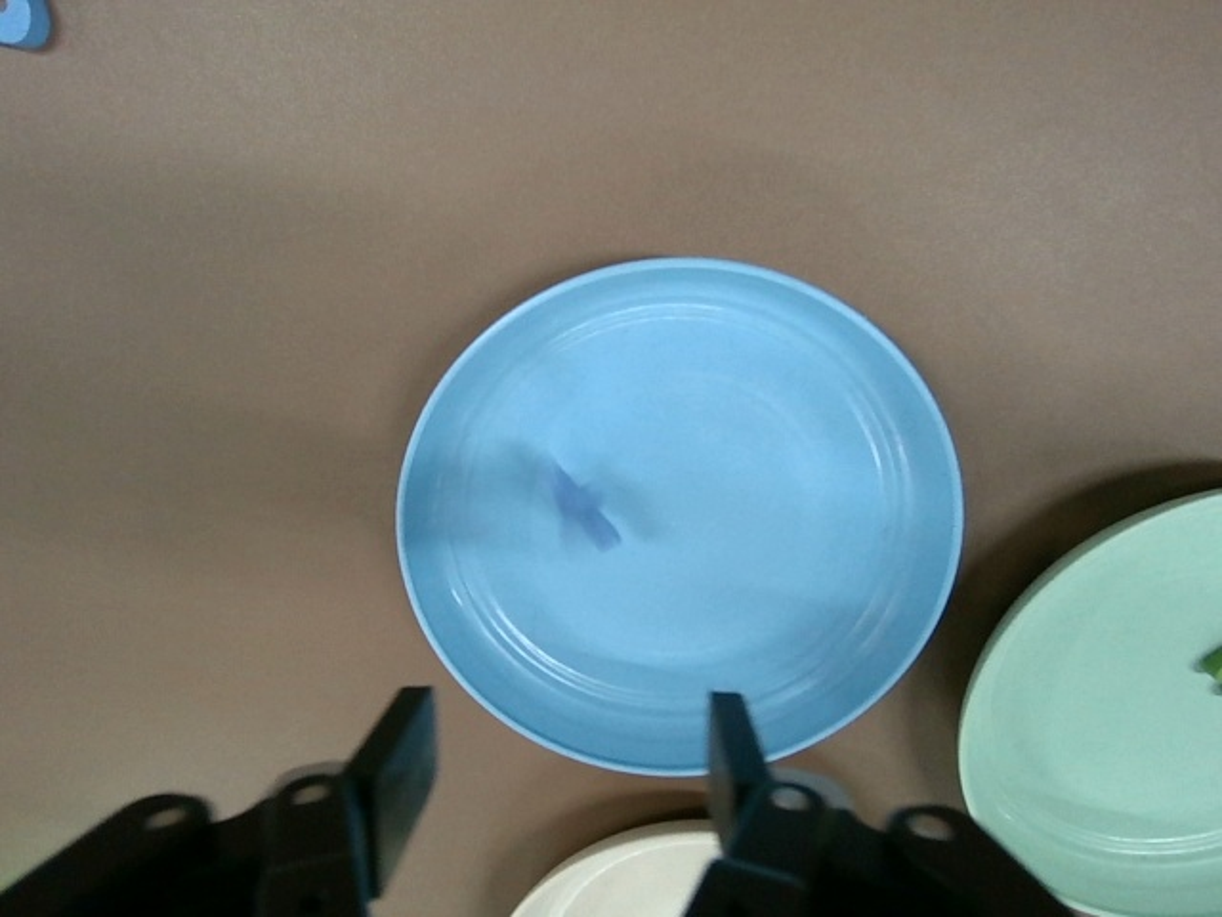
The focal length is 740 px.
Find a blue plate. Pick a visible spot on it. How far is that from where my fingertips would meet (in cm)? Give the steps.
Where the fingertips would meet: at (570, 746), depth ≈ 16.4 cm
Blue plate: at (680, 488), depth ≈ 27.6 cm
Ahead = object depth - fingertip depth = 27.6 - 16.4 = 11.2 cm
Right of the fingertips ≈ 3.4 cm
Down from the fingertips ≈ -5.4 cm
Distance = √(ahead² + right² + down²) = √(11.2² + 3.4² + (-5.4)²) = 12.9 cm
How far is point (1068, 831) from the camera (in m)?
0.313
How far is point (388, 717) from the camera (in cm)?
14.0
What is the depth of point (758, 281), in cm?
22.9
